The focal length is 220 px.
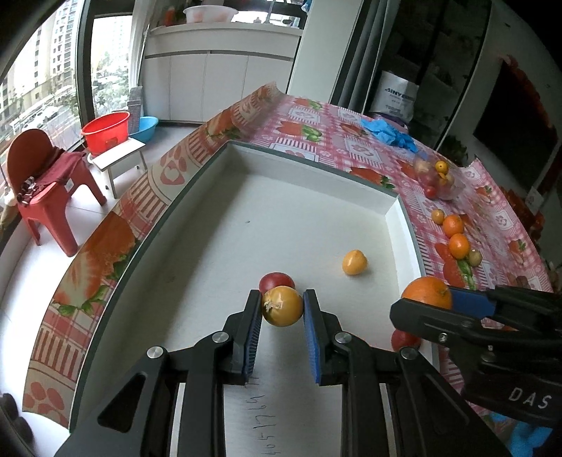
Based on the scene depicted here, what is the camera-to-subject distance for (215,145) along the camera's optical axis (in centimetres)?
25.9

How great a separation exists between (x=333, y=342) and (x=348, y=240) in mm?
143

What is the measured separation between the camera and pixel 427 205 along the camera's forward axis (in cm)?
30.8

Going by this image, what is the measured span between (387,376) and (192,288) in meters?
0.130

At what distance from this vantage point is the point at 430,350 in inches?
4.57

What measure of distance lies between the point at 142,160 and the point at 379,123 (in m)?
1.135

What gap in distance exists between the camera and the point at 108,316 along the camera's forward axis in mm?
85

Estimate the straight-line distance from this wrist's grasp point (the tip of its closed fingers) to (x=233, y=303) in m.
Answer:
0.036

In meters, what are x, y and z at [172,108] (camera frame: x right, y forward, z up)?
(-0.849, 1.273, 1.007)

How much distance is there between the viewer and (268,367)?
118 mm

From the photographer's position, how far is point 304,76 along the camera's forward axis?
3.288 feet

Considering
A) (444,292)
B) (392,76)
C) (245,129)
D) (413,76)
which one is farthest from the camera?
(413,76)

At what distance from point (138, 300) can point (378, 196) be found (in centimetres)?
25.5

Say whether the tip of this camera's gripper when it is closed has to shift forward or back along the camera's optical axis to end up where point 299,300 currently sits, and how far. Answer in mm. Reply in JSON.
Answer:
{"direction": "back", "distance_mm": 19}

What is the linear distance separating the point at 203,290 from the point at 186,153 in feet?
0.507

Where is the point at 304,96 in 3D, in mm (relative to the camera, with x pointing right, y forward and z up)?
(128, 1107, 877)

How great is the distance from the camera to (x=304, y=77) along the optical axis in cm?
100.9

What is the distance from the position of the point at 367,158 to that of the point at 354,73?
104.2 centimetres

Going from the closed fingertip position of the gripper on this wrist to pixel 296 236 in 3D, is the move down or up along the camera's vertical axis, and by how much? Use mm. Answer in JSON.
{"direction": "up", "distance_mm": 38}

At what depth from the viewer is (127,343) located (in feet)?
0.325

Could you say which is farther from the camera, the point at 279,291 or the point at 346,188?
the point at 346,188

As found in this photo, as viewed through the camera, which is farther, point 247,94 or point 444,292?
point 247,94

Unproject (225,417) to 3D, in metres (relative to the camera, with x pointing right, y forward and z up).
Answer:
(-0.033, 0.091, -0.102)

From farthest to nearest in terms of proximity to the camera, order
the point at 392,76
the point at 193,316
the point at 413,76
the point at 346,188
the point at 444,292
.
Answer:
1. the point at 413,76
2. the point at 392,76
3. the point at 346,188
4. the point at 193,316
5. the point at 444,292

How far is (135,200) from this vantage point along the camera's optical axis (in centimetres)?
14.6

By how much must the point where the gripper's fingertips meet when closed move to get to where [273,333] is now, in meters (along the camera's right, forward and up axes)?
(-0.006, 0.003, -0.026)

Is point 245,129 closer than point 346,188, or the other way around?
point 346,188
